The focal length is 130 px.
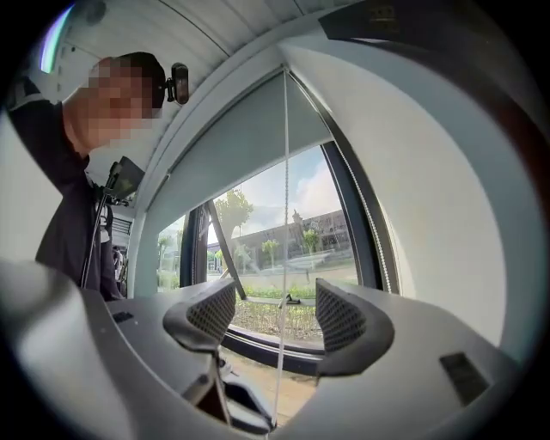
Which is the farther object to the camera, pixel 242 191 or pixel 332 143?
pixel 242 191

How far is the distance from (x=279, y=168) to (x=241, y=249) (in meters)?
0.536

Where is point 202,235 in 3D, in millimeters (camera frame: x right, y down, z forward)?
(-467, 109, 767)

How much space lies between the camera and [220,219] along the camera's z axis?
2.756 feet

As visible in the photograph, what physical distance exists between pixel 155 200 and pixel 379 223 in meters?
2.666

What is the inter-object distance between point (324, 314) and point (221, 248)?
0.872 metres

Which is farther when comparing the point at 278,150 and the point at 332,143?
the point at 278,150

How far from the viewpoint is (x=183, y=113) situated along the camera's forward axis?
2.993ft

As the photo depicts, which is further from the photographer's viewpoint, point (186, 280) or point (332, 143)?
point (186, 280)

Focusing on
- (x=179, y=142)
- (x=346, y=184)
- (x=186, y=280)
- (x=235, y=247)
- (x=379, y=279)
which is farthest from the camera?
(x=179, y=142)

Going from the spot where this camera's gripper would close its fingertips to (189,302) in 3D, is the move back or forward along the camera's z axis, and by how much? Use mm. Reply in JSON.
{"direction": "back", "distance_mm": 51}

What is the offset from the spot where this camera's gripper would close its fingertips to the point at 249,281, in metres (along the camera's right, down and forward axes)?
(-0.163, 0.368, 0.698)

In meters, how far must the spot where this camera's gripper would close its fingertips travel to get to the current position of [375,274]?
0.275

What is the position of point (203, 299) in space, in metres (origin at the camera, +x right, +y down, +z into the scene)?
(-0.041, 0.047, 0.062)

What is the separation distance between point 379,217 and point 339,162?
196 millimetres

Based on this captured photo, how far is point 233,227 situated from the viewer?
0.784 meters

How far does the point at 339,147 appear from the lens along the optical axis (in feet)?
1.126

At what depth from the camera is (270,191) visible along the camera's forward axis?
26.07 inches

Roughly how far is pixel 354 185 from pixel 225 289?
35.8 centimetres

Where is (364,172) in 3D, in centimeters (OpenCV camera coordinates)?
(22.3, -11.4, 27.7)

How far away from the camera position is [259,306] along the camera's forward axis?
2.404 feet

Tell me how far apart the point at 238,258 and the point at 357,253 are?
729 mm

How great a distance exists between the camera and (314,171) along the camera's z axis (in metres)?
0.556

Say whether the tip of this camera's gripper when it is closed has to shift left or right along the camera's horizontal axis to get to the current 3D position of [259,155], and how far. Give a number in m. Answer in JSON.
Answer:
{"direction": "left", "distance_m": 0.059}

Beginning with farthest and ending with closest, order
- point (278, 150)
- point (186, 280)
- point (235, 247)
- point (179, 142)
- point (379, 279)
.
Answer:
point (179, 142) → point (235, 247) → point (186, 280) → point (278, 150) → point (379, 279)

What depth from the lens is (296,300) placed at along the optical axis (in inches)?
25.50

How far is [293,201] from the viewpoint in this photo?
612 mm
